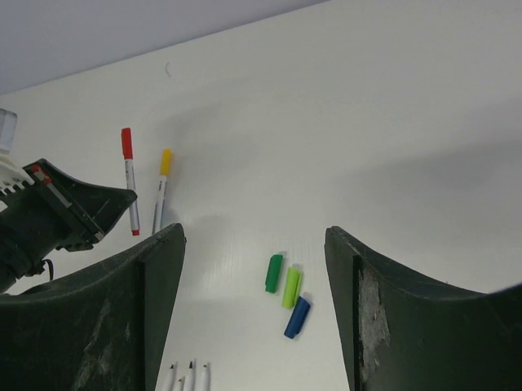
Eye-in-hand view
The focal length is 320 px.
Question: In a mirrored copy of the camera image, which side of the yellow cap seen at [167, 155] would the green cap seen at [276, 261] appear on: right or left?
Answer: Left

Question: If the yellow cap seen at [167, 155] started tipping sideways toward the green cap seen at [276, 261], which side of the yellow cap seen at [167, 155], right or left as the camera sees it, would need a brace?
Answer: Right

